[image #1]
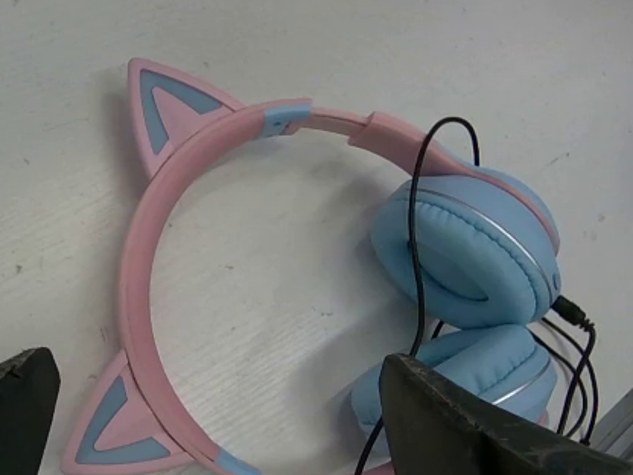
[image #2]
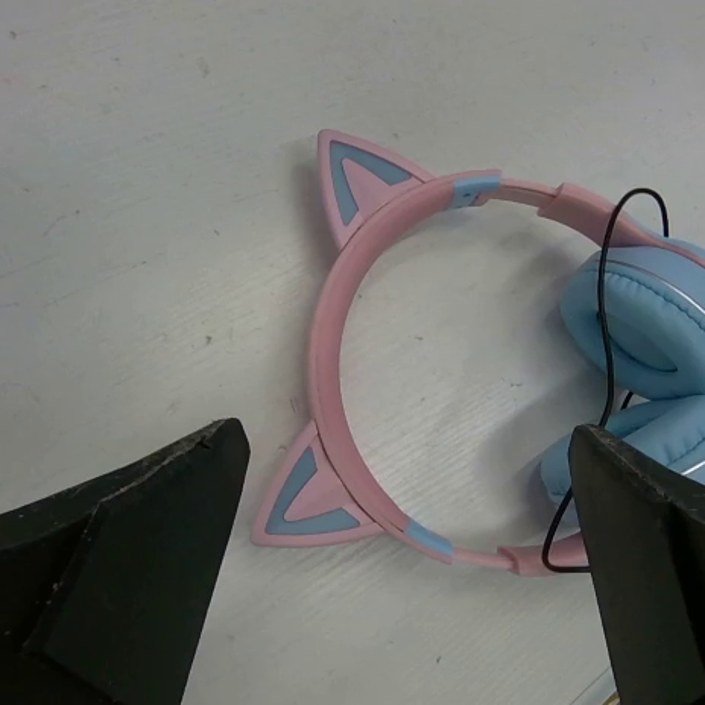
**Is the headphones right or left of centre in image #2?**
right

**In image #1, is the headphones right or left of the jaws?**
right

